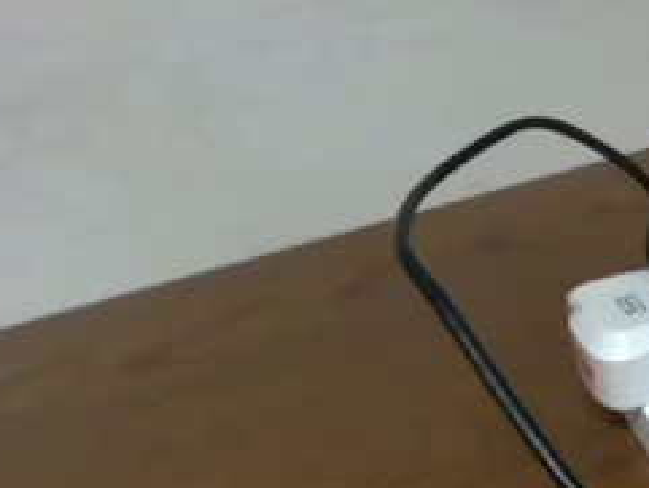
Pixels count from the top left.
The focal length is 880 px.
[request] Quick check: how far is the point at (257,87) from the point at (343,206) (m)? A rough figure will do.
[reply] From the point at (257,87) to the point at (343,206) it is 0.10m.
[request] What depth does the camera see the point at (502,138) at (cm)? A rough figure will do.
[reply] The depth of the point at (502,138) is 60cm.
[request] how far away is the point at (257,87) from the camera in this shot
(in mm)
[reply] The z-distance from the camera to the point at (257,87) is 584mm.
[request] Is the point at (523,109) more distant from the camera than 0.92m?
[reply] no
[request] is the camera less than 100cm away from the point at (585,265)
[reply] yes
